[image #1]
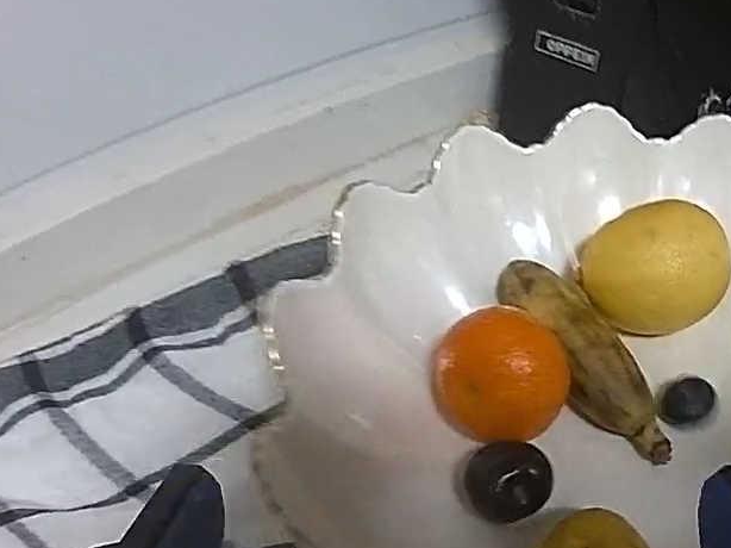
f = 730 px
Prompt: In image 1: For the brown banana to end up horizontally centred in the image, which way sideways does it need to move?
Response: left

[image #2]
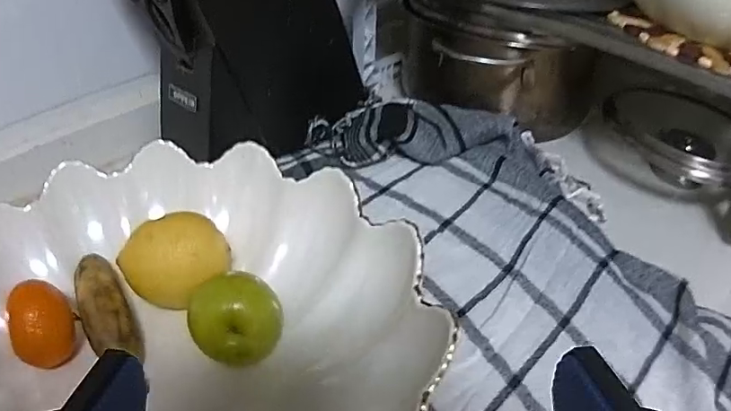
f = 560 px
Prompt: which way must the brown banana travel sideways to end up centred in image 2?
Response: right

